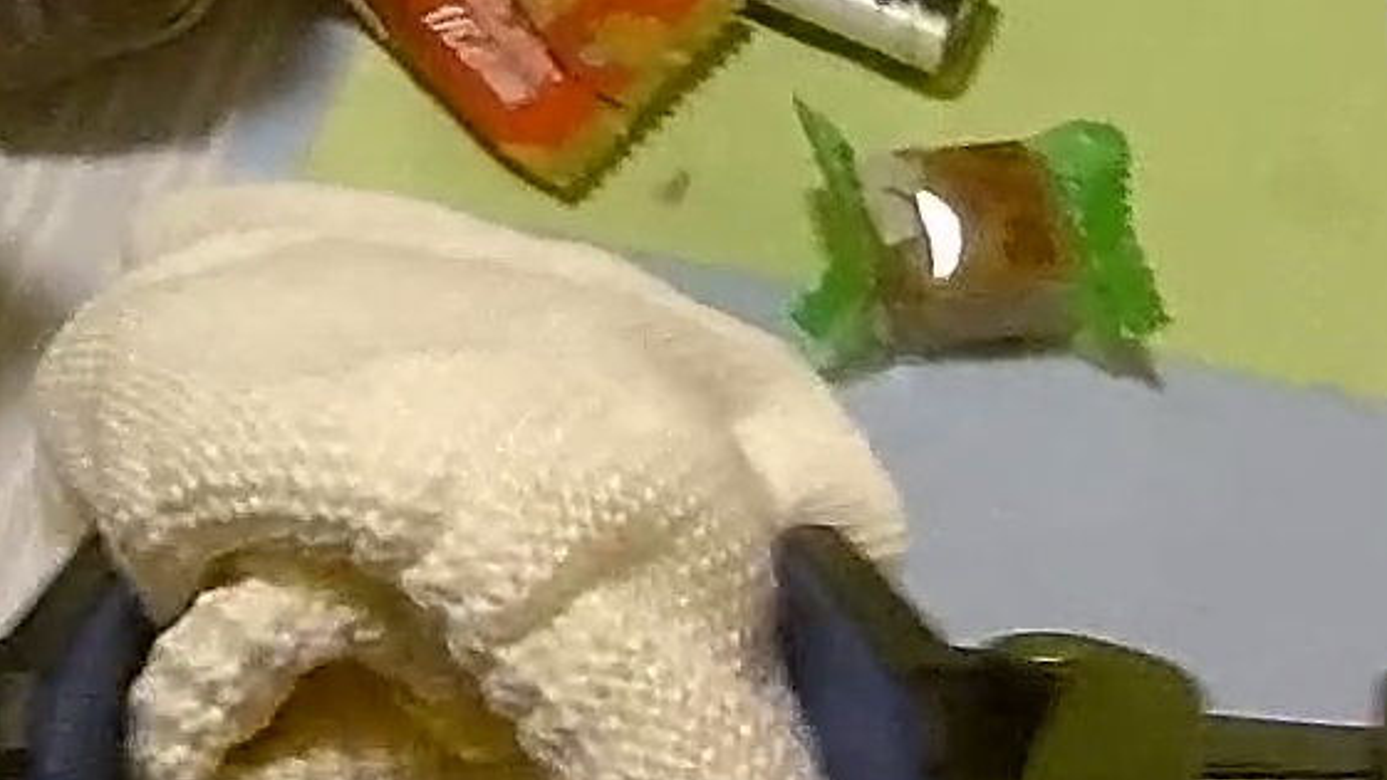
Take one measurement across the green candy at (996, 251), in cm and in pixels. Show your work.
Actual span ≈ 3.9 cm
Edge pixels: (816, 243), (1148, 258)
Span in the image = √((1148 - 816)² + (258 - 243)²) = 332 px
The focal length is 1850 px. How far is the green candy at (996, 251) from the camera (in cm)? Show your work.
Distance = focal length × actual span / span in the image = 1850 × 3.9 / 332 = 21.7 cm
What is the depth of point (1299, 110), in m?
0.242
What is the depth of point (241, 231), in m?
0.145
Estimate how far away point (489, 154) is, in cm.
22.6
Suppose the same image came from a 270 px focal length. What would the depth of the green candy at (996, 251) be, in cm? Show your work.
Distance = focal length × actual span / span in the image = 270 × 3.9 / 332 = 3.2 cm
